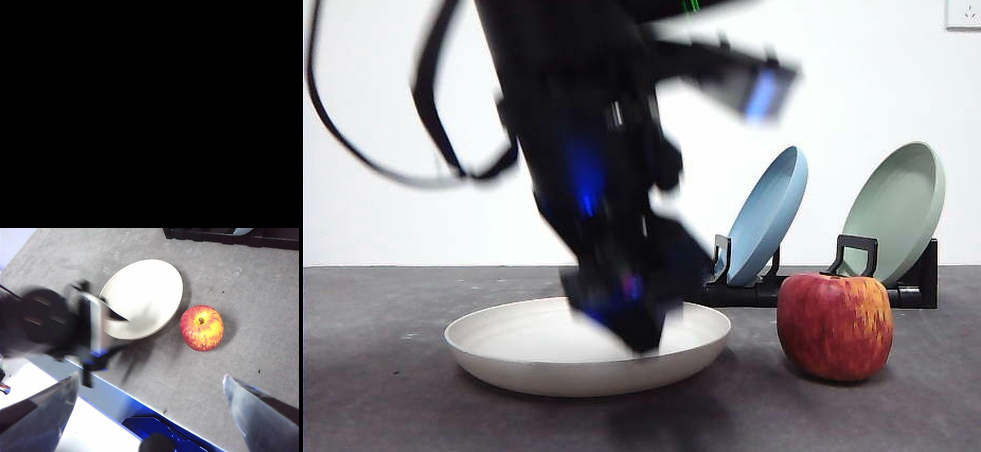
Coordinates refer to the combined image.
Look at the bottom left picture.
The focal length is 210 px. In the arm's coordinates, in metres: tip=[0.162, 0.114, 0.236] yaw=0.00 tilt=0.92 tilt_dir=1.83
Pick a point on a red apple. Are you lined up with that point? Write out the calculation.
Red apple: at (201, 327)
Spot straight below the gripper: (198, 425)
Error right in the picture: about 0.027 m
Error up in the picture: about 0.131 m
Picture right, in the arm's axes = (cos(yaw), sin(yaw)) = (cos(0.00), sin(0.00)) = (1.000, 0.000)
Picture up, in the arm's axes = (-sin(yaw), cos(yaw)) = (0.000, 1.000)
Move = error right * picture right + error up * picture up = 0.027 * (1.000, 0.000) + 0.131 * (0.000, 1.000) = (0.027, 0.131) m
New position = tip + move = (0.162, 0.114) + (0.027, 0.131) = (0.189, 0.245) m
Distance to move = sqrt(0.027^2 + 0.131^2) = 0.134 m
Lined up (within 0.02 m)? 0.134 >= 0.02, so no
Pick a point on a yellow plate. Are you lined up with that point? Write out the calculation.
Yellow plate: at (145, 289)
Spot straight below the gripper: (198, 425)
Error right in the picture: about -0.091 m
Error up in the picture: about 0.293 m
Picture right, in the arm's axes = (cos(yaw), sin(yaw)) = (cos(0.00), sin(0.00)) = (1.000, 0.000)
Picture up, in the arm's axes = (-sin(yaw), cos(yaw)) = (0.000, 1.000)
Move = error right * picture right + error up * picture up = -0.091 * (1.000, 0.000) + 0.293 * (0.000, 1.000) = (-0.091, 0.293) m
New position = tip + move = (0.162, 0.114) + (-0.091, 0.293) = (0.071, 0.407) m
Distance to move = sqrt((-0.091)^2 + 0.293^2) = 0.307 m
Lined up (within 0.02 m)? 0.307 >= 0.02, so no
